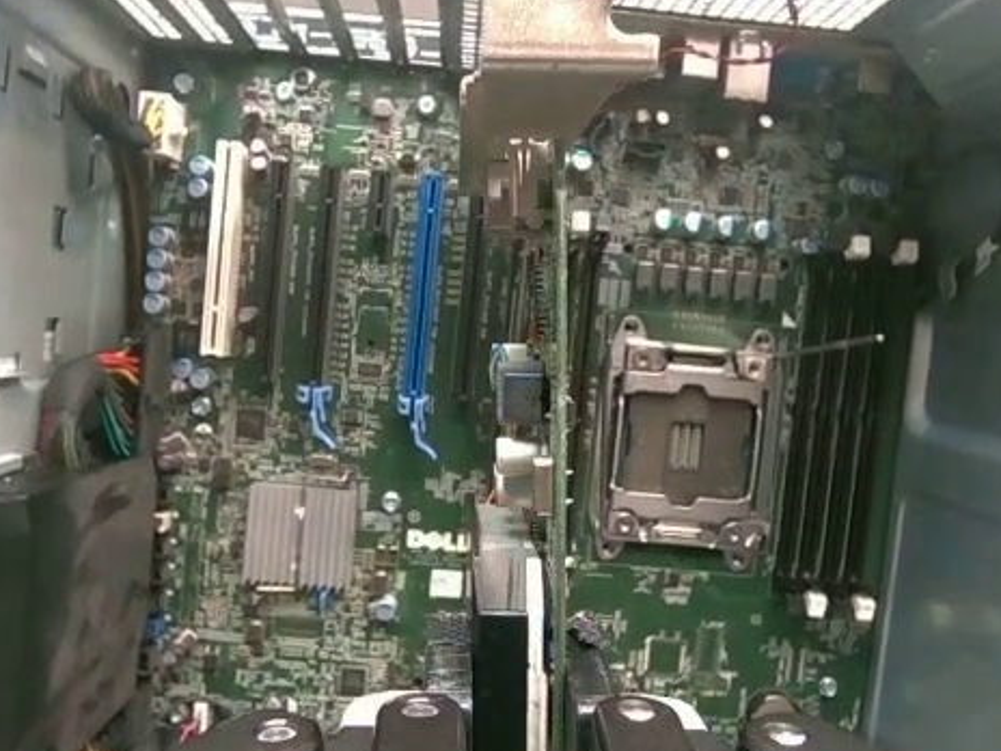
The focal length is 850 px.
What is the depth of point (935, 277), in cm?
34.4
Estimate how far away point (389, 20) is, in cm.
29.7
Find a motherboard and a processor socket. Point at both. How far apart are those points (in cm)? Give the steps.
Motherboard: at (367, 389), depth: about 35.5 cm
Processor socket: at (682, 413), depth: about 35.6 cm
Gap across the image: about 13.2 cm
Depth gap = 35.6 - 35.5 = 0.1 cm
Straight-line distance = sqrt(gap across the image^2 + depth gap^2) = sqrt(13.2^2 + 0.1^2) = 13.2 cm
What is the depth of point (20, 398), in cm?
27.5
